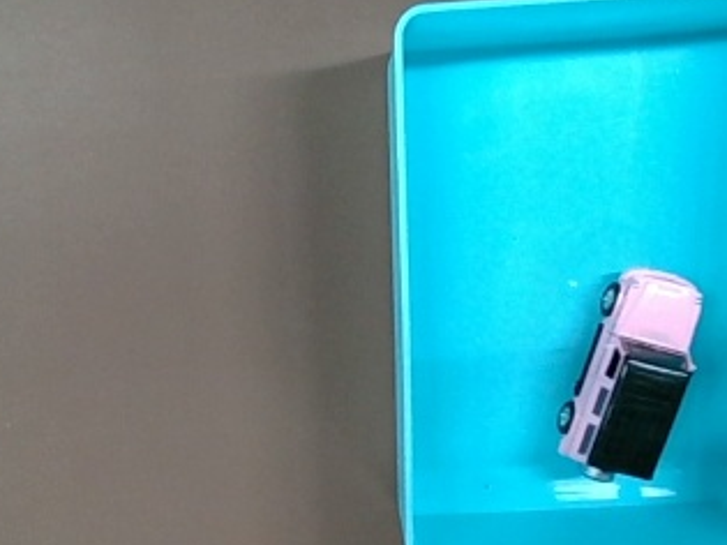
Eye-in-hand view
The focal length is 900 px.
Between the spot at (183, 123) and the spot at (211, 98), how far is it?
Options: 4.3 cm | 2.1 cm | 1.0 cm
2.1 cm
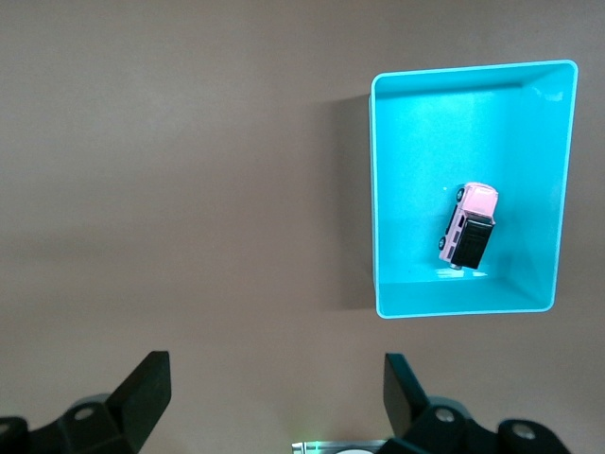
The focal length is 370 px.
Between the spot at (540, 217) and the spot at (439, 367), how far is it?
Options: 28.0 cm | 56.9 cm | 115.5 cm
28.0 cm
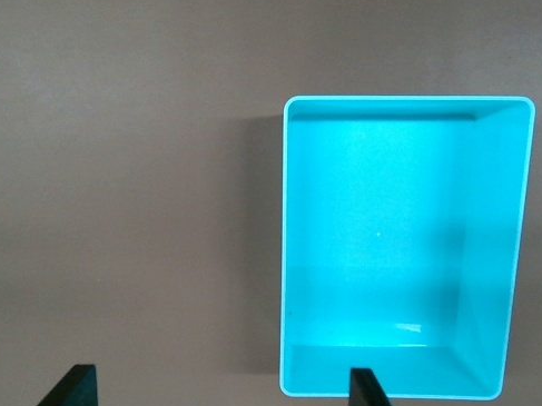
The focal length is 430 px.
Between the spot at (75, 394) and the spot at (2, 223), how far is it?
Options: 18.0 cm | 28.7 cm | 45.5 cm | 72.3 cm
45.5 cm
